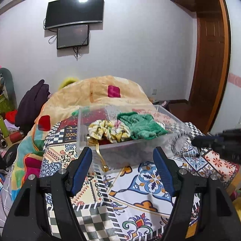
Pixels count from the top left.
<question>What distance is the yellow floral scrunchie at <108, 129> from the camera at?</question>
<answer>0.198 m.</answer>
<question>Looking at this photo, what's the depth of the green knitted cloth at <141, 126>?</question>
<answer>I'd estimate 0.203 m.</answer>
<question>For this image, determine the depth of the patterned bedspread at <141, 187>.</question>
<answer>I'd say 0.190 m.</answer>
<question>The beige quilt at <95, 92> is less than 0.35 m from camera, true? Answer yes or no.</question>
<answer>no</answer>
